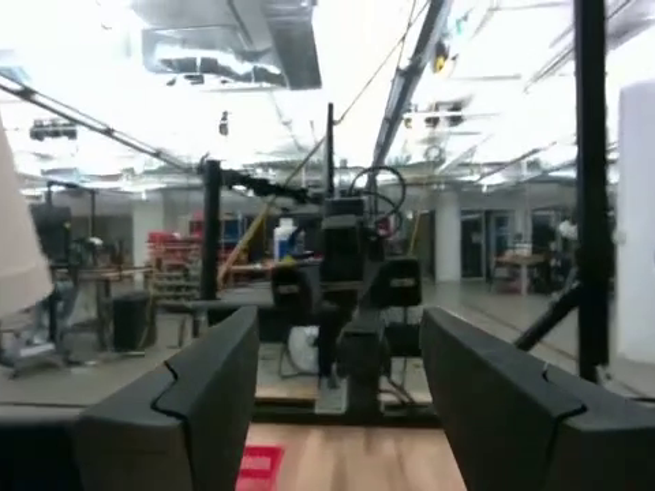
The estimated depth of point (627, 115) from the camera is 3.4 metres.
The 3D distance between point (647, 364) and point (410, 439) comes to 3.7 metres.
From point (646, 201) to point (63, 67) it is 4.8 metres.
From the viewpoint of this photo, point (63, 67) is 3.7 metres away.
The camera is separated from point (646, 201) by 3.4 metres.
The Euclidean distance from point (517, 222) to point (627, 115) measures 1.5 metres.
